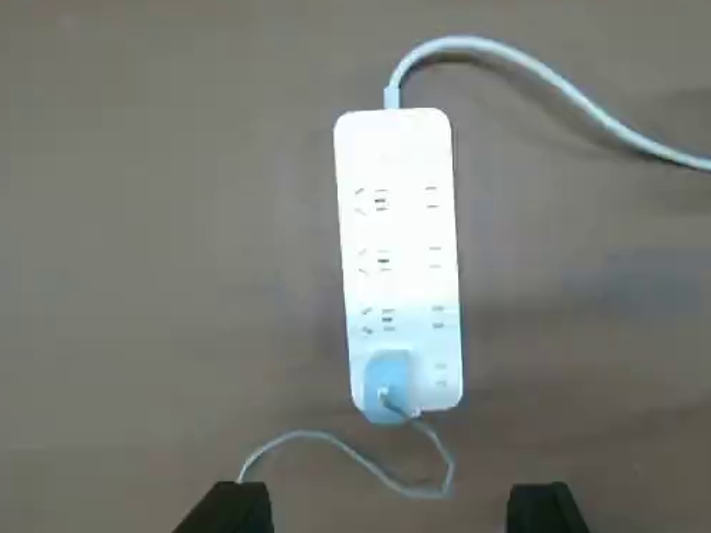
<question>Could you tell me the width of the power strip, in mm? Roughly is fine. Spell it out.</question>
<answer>Seventy-nine millimetres</answer>
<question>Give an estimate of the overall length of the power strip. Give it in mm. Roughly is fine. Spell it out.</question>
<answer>Two hundred twelve millimetres</answer>
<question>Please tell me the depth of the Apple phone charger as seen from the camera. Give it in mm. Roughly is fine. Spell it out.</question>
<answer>Three hundred seventy-five millimetres</answer>
